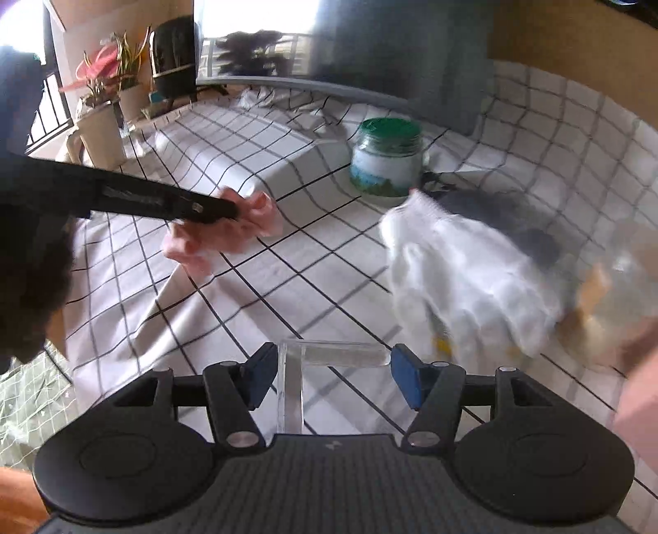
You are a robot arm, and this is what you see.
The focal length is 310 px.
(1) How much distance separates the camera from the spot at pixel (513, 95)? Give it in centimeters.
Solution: approx. 28 cm
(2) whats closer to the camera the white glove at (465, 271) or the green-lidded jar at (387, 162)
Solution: the white glove
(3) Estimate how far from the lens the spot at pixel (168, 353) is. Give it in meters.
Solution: approx. 0.20 m
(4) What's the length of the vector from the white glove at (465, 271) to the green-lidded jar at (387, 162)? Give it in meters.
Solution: approx. 0.13 m
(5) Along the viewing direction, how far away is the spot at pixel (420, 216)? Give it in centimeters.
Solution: approx. 24 cm
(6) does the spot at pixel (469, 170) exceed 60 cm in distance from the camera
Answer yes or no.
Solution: no
